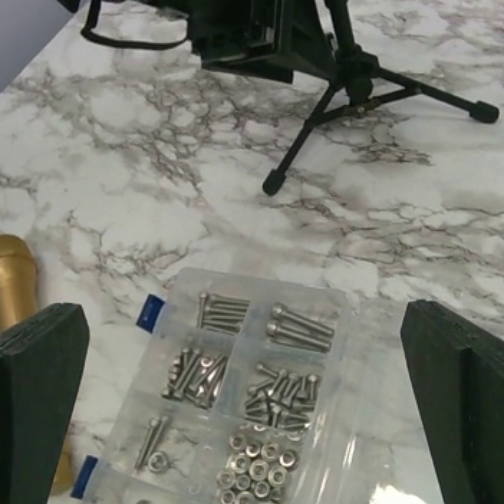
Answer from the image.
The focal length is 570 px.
If the gripper were to line up with the tripod at pixel x=356, y=68, would it shift left or right?
right

Along the approach direction, how far is the tripod at pixel x=356, y=68 past the fingertips? Report lengths in centimeters.
31.4

